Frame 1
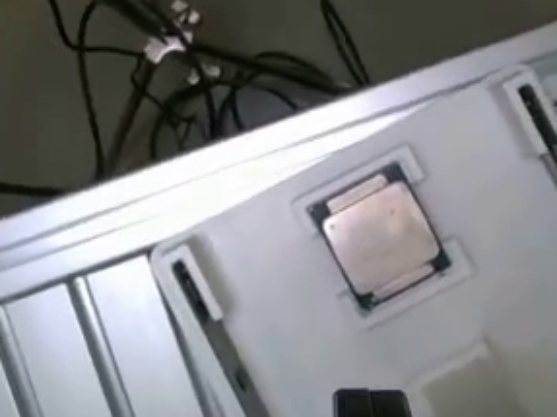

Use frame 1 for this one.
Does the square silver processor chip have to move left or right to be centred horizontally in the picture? left
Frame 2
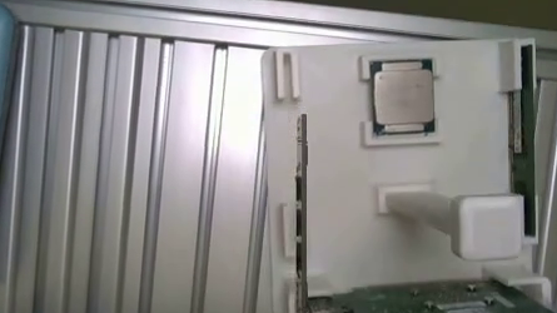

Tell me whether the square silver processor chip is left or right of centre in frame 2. right
